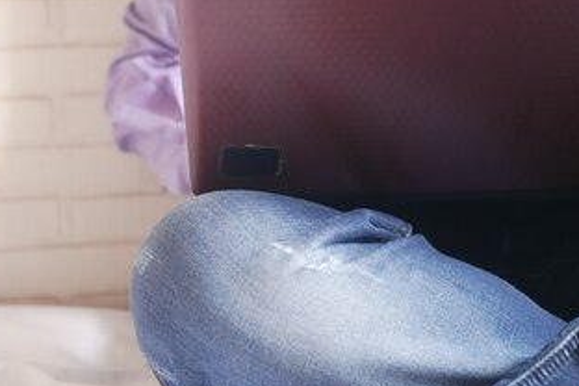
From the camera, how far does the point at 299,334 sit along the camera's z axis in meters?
0.90

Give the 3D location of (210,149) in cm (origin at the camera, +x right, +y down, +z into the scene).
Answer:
(-5, -3, 92)

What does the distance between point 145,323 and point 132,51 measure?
427 millimetres

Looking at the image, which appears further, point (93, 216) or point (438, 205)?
point (93, 216)

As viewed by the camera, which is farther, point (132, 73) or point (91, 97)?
point (91, 97)

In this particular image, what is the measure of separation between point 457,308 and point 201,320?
18cm

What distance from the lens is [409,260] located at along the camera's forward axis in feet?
3.12

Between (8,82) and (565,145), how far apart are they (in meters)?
0.85

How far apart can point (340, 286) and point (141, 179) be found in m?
0.76

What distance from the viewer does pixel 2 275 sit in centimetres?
165

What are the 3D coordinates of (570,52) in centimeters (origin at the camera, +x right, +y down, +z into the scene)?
(18, -9, 85)

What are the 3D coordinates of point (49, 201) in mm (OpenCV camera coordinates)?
(-295, 10, 1636)

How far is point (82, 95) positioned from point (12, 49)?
10cm

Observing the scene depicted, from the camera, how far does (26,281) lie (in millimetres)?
1653

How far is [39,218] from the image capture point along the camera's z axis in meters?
1.64

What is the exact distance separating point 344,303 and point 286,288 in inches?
1.6

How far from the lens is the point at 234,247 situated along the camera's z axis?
94 cm

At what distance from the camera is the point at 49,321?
148 centimetres

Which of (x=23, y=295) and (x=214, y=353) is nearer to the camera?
(x=214, y=353)

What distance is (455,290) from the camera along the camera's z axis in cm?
94

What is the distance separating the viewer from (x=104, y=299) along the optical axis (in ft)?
5.52

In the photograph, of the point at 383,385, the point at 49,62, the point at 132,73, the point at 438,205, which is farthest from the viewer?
the point at 49,62

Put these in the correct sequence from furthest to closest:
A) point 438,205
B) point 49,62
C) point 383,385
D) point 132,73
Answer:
1. point 49,62
2. point 132,73
3. point 438,205
4. point 383,385
